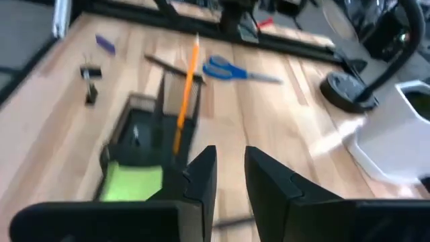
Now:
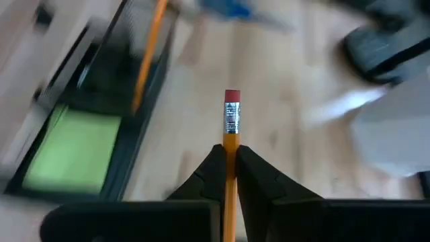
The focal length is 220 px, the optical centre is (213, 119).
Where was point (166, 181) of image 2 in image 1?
hidden
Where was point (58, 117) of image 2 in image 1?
[113, 170]
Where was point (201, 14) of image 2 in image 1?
[208, 80]
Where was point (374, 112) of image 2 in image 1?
[365, 133]
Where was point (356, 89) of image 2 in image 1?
[344, 119]
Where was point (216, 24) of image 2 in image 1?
[221, 85]
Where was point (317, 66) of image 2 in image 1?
[308, 106]
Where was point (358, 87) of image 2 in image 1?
[344, 117]
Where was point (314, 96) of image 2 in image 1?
[312, 129]
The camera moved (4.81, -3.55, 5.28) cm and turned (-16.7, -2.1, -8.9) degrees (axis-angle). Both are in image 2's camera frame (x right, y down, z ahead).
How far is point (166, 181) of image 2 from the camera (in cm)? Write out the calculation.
Same point in image 1: hidden, so can't triangulate
Depth by eye ≈ 25.5 cm
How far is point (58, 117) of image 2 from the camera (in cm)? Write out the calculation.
Same point in image 1: (113, 170)
Lens distortion: small
Without the rotation = (113, 170) rotated by (16.7, 2.1, 8.9) degrees = (122, 90)
Shift in x = 122 - 58 = 64 px
Pixels from centre = 122 - 213 = -91 px
Depth = (focal length × move right - pixels from centre × move ahead) / shift = (220 × 4.81 - (-91) × 5.28) / 64 = (1058.2 - (-480.48)) / 64 = 1538.68 / 64 = 24.0 cm
